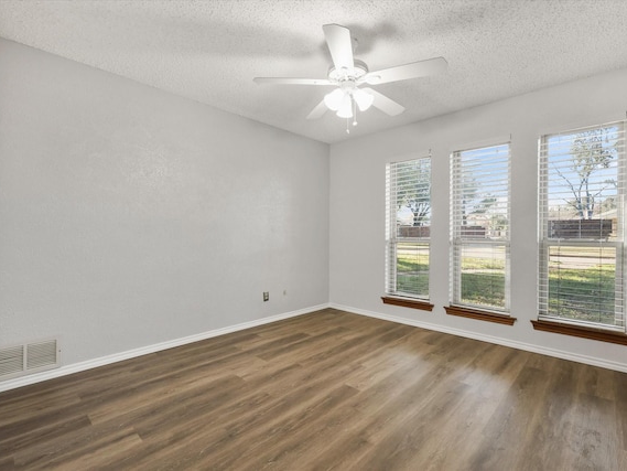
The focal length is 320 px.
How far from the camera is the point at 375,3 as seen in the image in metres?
2.07

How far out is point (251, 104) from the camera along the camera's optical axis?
12.1ft

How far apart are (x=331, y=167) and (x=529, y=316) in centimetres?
345

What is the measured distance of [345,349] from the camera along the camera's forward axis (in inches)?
133

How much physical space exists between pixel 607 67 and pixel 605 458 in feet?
10.1

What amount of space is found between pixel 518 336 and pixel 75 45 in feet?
16.2

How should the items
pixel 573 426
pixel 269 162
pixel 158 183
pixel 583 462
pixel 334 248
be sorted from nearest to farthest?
pixel 583 462, pixel 573 426, pixel 158 183, pixel 269 162, pixel 334 248

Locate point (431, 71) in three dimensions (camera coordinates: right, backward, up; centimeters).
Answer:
(81, -215, 112)

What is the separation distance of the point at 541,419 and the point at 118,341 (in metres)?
3.54

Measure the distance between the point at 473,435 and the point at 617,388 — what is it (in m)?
1.52

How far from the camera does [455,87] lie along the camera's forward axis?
3.19 meters

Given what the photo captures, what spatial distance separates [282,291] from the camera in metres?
4.59

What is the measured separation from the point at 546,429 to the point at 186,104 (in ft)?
13.9

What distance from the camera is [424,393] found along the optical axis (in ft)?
8.03

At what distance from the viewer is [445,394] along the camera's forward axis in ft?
7.96

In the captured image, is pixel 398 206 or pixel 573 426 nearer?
pixel 573 426

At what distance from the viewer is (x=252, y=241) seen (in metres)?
4.24

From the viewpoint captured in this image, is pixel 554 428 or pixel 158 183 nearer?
pixel 554 428

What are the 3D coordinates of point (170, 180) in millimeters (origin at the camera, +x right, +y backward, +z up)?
(-1525, -3449, 588)

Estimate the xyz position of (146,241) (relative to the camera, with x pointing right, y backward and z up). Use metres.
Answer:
(-1.69, -3.28, -0.06)

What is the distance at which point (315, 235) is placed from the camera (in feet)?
16.7

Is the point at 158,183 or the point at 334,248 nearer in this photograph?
the point at 158,183

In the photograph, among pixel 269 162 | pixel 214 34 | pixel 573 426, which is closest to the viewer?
pixel 573 426
